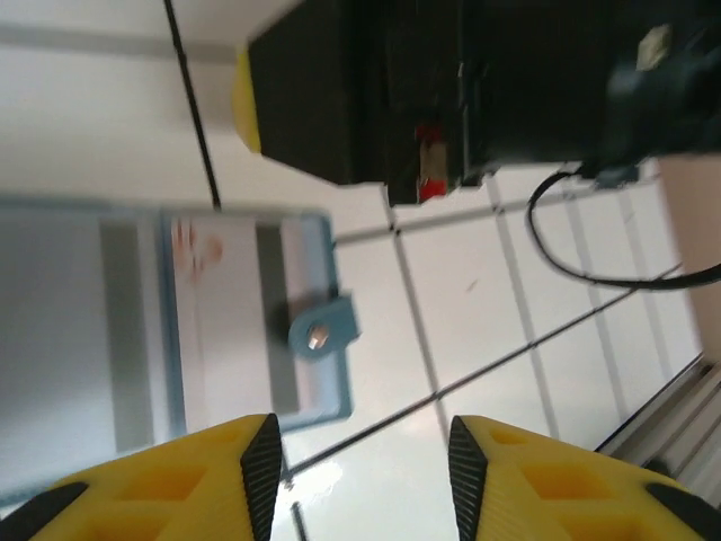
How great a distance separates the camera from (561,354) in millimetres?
339

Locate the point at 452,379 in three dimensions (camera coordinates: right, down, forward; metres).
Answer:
(0.057, 0.064, 0.271)

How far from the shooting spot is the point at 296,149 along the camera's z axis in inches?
5.69

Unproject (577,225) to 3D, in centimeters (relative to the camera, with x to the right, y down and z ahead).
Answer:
(18.8, -4.0, 38.0)

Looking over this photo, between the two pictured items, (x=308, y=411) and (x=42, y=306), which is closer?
(x=42, y=306)

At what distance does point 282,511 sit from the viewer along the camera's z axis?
0.657 ft

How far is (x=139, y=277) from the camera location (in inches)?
6.85

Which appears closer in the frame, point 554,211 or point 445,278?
point 445,278

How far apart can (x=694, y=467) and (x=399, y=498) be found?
374 millimetres

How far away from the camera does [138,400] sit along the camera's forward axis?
171 mm

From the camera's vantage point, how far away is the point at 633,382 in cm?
39.6

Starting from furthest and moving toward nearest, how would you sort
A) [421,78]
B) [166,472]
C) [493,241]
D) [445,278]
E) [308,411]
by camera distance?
[493,241] → [445,278] → [308,411] → [421,78] → [166,472]

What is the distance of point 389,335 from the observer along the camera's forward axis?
24.9 cm

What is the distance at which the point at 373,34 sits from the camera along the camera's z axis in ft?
0.429

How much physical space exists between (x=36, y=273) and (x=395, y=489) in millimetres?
195

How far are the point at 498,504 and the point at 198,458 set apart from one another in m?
0.046

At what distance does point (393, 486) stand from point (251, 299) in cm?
12.8

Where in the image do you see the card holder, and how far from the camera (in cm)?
(225, 317), 18.9 cm
